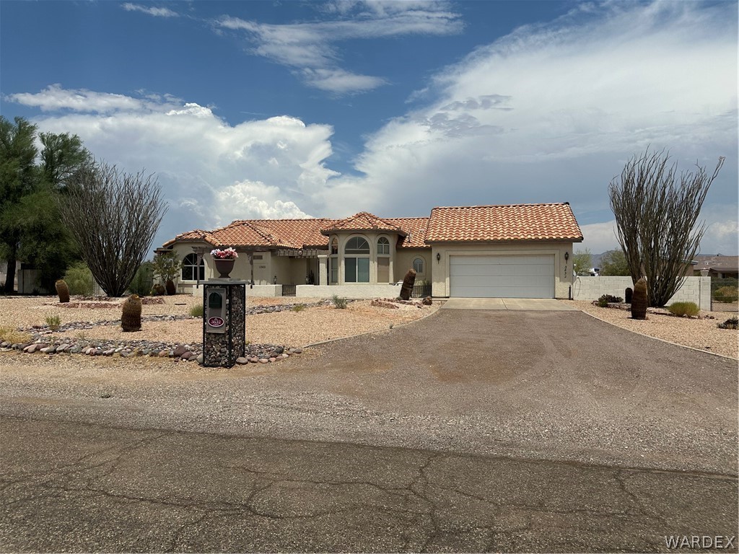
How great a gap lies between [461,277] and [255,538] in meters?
23.9

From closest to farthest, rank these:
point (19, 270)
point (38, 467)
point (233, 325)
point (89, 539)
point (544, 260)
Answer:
1. point (89, 539)
2. point (38, 467)
3. point (233, 325)
4. point (544, 260)
5. point (19, 270)

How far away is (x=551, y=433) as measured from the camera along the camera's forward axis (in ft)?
18.7

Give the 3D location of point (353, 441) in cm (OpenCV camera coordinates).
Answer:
(-18, 177, 542)

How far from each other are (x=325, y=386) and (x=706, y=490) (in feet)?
16.7

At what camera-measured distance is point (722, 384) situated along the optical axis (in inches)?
313

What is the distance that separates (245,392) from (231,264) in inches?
126

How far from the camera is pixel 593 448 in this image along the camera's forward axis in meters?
5.23

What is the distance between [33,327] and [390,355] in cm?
1053

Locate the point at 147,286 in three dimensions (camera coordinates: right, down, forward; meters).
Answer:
(-13.24, 0.58, 29.92)

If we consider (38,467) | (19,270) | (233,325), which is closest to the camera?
(38,467)

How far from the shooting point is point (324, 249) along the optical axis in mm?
31031

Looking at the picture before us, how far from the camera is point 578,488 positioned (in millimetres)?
4211

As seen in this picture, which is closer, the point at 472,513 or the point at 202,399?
the point at 472,513

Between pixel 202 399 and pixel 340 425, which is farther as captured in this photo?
pixel 202 399

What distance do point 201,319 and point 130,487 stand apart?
13079mm

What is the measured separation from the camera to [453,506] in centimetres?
388

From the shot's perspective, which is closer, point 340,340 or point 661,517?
point 661,517

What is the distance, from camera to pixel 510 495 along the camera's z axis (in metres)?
4.08

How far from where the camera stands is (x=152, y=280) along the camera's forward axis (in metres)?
30.3

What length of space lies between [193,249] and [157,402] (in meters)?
24.1

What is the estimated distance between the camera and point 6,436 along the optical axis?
5.46 m

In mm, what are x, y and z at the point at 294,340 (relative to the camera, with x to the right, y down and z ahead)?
(-1743, 1490, 11703)
